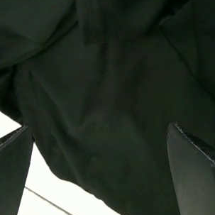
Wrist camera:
Out of pixel [17, 207] and pixel [84, 134], closest to the camera is pixel [17, 207].
The picture puts pixel [71, 55] at a depth of 31 centimetres.
Pixel [162, 151] lies at roughly 29 centimetres from the camera.
Measured from the camera, pixel [62, 38] is 30 centimetres away.
The distance from the camera to pixel [83, 69] is 30 centimetres.
By my estimate, pixel [35, 43] is 31 centimetres from the camera.
